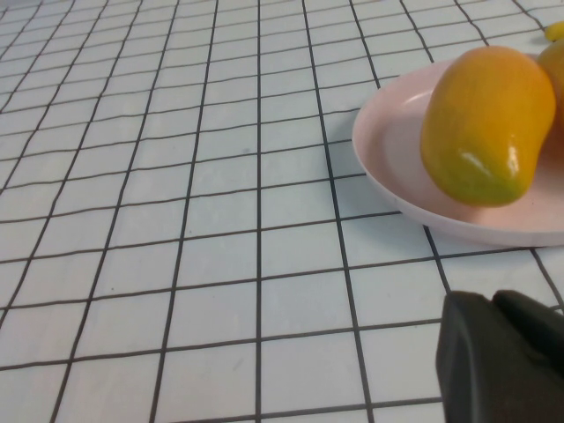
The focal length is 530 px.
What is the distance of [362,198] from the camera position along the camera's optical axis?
32.2 cm

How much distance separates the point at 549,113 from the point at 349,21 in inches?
10.91

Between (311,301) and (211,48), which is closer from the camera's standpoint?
(311,301)

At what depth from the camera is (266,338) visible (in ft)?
0.847

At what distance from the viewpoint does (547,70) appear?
12.52 inches

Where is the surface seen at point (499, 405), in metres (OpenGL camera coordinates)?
(0.032, -0.027, -0.077)

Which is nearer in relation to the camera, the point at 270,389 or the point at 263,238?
the point at 270,389

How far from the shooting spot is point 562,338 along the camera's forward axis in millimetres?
85

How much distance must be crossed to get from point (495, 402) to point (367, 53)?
42.3 centimetres

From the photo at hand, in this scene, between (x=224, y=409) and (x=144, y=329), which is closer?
(x=224, y=409)

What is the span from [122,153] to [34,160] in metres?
0.075

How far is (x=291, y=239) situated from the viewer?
30.7 centimetres

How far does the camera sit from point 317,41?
1.621 feet

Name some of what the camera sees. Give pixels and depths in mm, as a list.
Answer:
- orange fruit [489,123]: 262 mm
- pink plate [397,168]: 332 mm

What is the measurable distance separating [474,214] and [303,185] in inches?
4.13

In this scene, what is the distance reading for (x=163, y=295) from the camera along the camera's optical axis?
29.2cm

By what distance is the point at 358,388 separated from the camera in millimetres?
231

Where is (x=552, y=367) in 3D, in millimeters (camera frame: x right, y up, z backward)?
(42, -23, -83)
